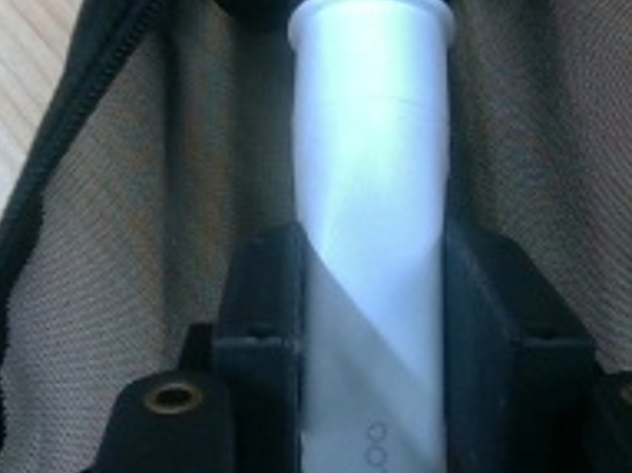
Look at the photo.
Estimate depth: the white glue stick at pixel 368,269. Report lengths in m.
0.099
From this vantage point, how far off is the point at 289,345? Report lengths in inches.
3.0
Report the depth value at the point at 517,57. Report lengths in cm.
16.6
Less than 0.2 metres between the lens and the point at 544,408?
Yes.
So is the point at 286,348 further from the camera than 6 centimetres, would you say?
Yes.
